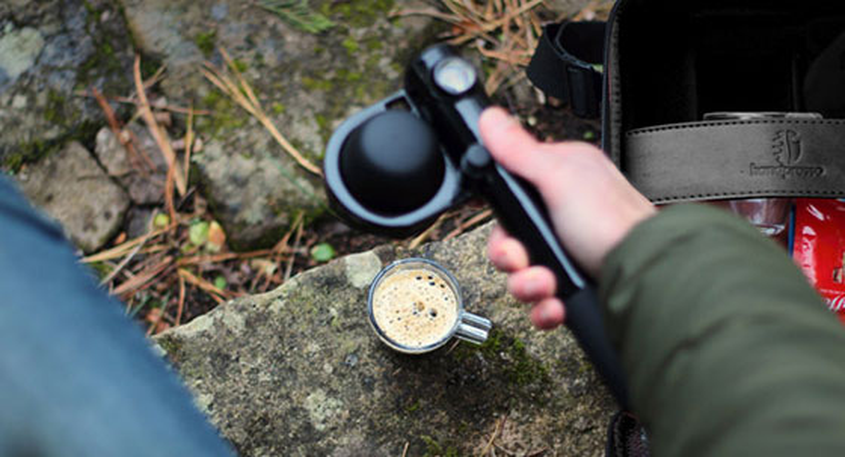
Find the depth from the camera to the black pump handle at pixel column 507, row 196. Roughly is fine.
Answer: 46 centimetres
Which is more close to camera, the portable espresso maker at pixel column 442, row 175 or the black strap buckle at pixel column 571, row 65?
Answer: The portable espresso maker
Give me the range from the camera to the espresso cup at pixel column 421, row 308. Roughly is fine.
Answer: 56 centimetres
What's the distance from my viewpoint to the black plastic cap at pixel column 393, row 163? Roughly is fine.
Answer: 45 centimetres
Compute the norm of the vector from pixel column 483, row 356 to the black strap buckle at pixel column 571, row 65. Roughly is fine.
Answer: 19 centimetres
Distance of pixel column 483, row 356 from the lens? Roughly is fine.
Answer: 56 centimetres
